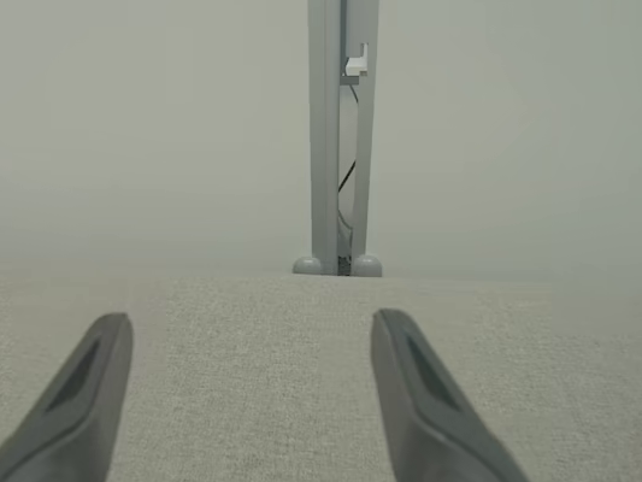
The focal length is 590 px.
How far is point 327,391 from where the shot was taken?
33.7 cm

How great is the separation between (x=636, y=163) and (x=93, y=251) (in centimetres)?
66.8

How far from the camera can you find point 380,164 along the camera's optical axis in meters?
0.734

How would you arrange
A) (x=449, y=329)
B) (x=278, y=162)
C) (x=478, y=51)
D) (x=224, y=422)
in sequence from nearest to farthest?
(x=224, y=422) → (x=449, y=329) → (x=478, y=51) → (x=278, y=162)

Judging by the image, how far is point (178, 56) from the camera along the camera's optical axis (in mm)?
678

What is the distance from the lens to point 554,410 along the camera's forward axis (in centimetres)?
33.1

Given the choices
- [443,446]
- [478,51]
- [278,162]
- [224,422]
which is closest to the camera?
[443,446]

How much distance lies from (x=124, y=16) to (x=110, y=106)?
10.5 centimetres

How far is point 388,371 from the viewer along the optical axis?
9.6cm

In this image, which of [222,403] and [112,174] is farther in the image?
[112,174]

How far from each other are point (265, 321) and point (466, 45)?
416mm

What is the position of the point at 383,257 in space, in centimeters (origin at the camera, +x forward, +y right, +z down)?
(78.8, 7.7, 2.2)

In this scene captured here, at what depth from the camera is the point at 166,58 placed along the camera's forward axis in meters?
0.679

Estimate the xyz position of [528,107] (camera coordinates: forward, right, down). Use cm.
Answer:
(69.2, 22.2, -14.4)

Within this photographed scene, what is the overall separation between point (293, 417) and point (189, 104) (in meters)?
0.486

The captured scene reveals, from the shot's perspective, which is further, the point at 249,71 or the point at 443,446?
the point at 249,71

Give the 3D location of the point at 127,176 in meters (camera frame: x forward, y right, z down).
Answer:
(0.739, -0.249, -0.082)

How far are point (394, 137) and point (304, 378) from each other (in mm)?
431

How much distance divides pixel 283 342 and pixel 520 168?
0.447 m

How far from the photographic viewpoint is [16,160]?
733 mm

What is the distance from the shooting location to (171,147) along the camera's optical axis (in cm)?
72.3

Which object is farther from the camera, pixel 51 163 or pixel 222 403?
pixel 51 163

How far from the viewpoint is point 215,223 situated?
0.766m
